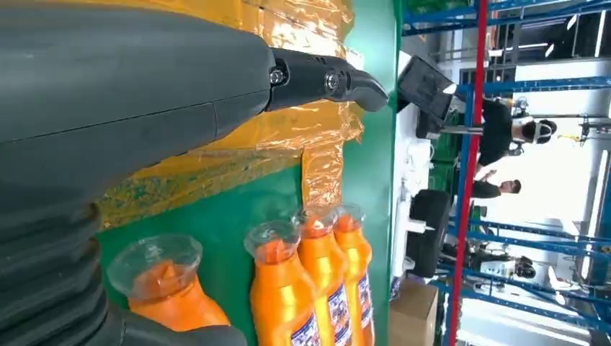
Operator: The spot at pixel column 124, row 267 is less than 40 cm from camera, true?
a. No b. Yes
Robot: b.
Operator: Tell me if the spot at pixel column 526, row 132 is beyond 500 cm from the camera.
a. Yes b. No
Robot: b.
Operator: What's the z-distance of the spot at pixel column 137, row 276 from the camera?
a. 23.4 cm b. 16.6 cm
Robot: a.
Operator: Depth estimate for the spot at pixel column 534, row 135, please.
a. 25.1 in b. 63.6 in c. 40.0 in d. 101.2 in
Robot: d.
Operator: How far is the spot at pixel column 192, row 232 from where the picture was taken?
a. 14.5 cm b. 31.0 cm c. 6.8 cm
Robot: b.
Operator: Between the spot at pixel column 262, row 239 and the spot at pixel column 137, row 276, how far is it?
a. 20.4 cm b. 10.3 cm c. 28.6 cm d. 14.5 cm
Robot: d.
